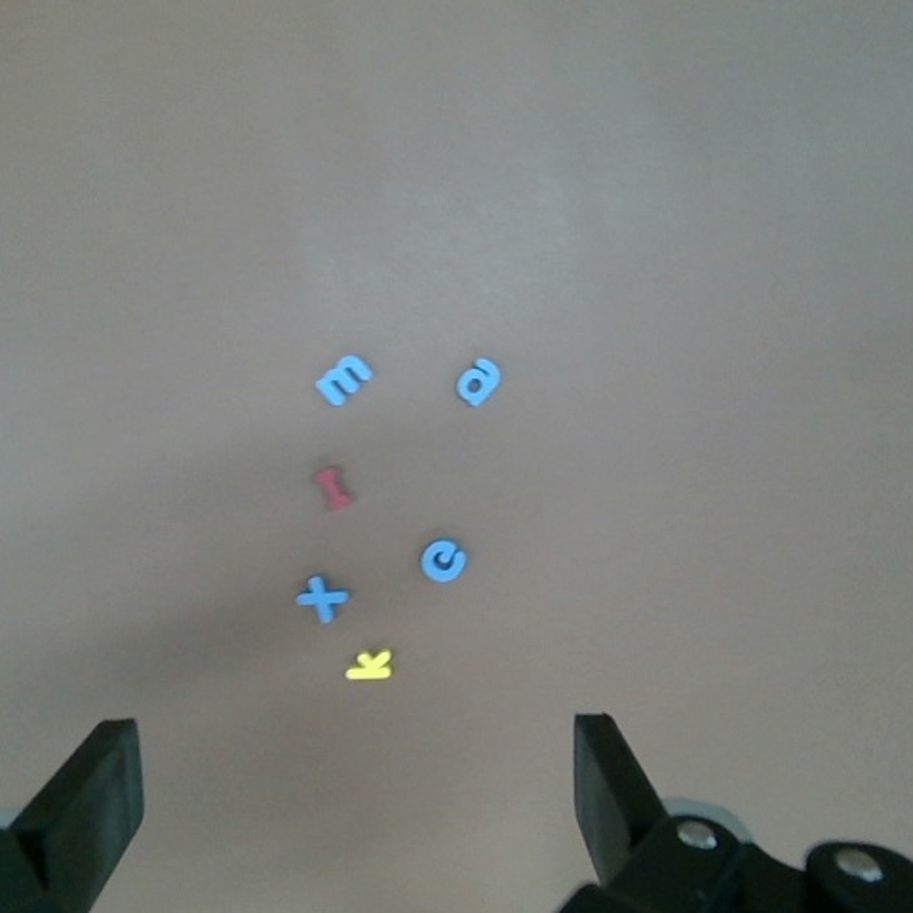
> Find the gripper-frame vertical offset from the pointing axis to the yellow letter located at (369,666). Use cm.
Down 15.1 centimeters
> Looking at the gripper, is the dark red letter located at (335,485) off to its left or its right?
Left
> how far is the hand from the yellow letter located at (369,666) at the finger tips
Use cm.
42.9 centimeters
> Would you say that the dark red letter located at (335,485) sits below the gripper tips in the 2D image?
No
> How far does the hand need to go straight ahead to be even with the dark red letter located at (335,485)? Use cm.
39.4 centimeters
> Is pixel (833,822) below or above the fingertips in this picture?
Below
